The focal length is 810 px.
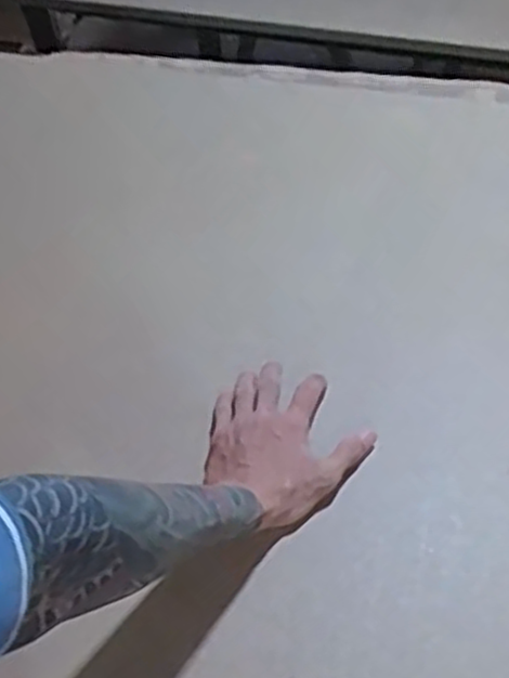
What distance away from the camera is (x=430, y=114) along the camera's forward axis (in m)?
1.00

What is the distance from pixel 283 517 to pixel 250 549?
0.113 feet

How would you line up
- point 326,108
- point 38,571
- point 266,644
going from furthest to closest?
1. point 326,108
2. point 266,644
3. point 38,571

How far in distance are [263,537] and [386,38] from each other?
0.87 m

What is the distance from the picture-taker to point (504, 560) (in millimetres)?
581

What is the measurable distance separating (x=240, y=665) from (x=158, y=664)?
57mm

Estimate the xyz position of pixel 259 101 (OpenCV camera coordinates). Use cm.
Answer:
(1.1, -28.8, 104.5)

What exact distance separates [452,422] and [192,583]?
259 millimetres

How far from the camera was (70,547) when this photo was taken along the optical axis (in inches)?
14.94

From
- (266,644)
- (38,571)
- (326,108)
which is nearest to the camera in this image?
(38,571)

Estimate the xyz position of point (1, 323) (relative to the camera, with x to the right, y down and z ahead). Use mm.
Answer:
(-387, -17, 1332)

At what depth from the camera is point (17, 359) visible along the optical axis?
1.39 metres

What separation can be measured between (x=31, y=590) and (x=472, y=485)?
386 mm

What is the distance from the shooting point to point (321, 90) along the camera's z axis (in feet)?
3.44

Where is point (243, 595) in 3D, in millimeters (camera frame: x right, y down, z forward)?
(-8, 189, 584)

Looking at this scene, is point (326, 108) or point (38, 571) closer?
point (38, 571)

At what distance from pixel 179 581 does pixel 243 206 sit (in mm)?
481

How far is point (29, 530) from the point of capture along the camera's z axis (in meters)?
0.36

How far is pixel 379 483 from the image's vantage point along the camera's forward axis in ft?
2.11

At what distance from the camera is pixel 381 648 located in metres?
0.55

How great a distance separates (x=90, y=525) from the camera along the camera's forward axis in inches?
15.30

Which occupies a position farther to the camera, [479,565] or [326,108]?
[326,108]
